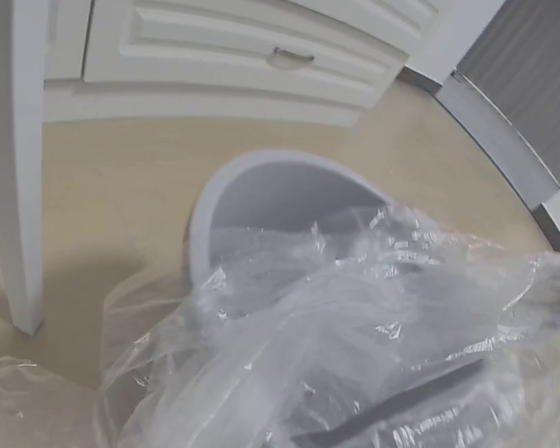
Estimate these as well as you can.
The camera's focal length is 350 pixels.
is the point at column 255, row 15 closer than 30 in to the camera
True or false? True
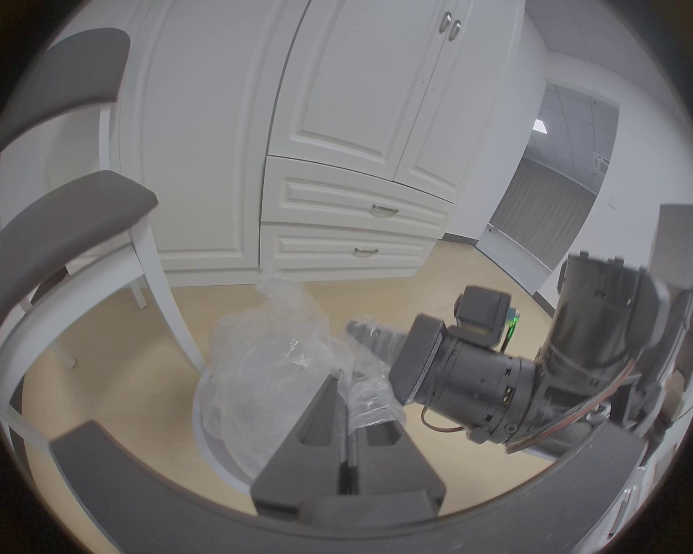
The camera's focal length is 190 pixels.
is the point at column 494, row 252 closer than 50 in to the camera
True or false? False
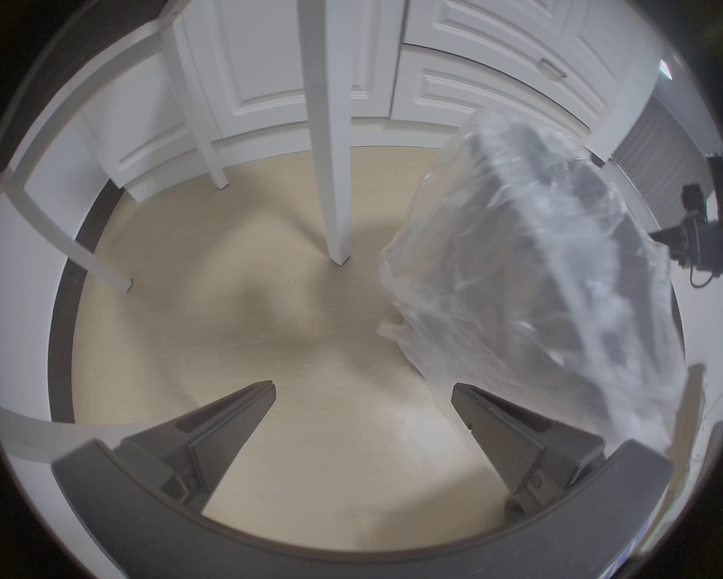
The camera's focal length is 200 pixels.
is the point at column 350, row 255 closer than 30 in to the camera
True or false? True
